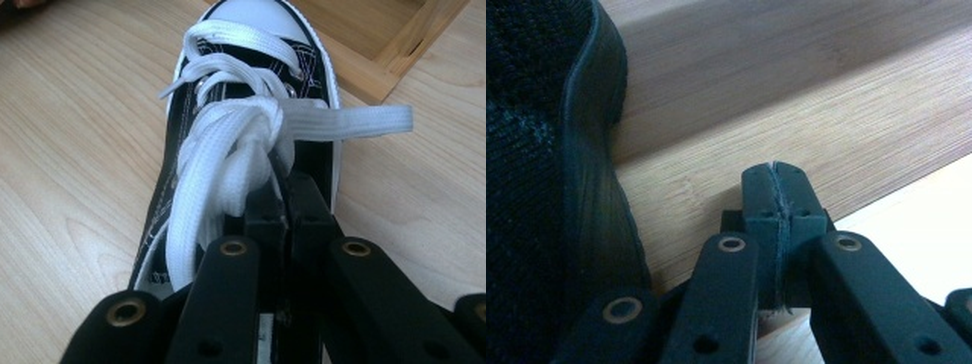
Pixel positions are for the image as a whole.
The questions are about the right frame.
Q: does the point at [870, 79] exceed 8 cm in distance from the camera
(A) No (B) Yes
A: B
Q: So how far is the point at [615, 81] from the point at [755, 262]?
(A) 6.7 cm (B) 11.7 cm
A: B
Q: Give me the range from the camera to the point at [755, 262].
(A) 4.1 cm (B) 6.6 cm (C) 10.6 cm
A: B
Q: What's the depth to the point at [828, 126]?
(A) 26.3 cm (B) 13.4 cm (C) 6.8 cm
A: B
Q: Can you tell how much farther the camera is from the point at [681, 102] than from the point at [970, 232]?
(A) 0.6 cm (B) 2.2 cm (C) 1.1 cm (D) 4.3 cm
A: D
